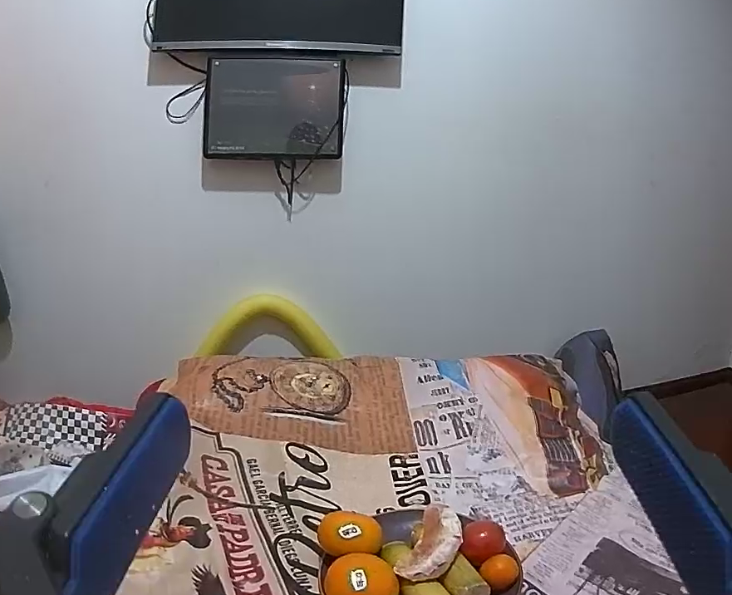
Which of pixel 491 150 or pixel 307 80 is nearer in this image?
pixel 307 80

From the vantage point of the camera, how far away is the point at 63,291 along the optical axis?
1411mm

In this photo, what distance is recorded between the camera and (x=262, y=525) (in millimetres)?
534

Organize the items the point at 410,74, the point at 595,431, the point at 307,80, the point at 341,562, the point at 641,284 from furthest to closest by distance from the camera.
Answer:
the point at 641,284 → the point at 410,74 → the point at 307,80 → the point at 595,431 → the point at 341,562

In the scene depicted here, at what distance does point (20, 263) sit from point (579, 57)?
1.976 meters

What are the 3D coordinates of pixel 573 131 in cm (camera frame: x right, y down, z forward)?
(70.1, -55.5, 156.4)

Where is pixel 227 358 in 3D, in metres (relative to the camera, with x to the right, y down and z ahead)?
(-0.239, 0.107, 0.856)

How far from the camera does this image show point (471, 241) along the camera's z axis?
1599mm

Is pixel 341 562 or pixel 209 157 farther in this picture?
pixel 209 157

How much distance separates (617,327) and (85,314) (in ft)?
6.199

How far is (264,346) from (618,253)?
128.8 centimetres

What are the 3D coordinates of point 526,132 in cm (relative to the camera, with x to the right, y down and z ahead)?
(51.7, -53.1, 153.6)

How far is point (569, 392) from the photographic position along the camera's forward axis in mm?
843

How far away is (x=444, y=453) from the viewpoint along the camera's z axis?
2.278 ft

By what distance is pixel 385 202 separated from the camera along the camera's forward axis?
1.522m

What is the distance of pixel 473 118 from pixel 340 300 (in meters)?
0.702

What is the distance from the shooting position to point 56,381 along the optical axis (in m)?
1.480

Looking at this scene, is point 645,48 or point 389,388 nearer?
point 389,388

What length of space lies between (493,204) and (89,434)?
1.316 metres

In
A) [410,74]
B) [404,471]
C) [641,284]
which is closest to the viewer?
[404,471]

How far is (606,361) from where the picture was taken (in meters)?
1.580

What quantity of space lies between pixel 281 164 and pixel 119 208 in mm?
511

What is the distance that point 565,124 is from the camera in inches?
61.06
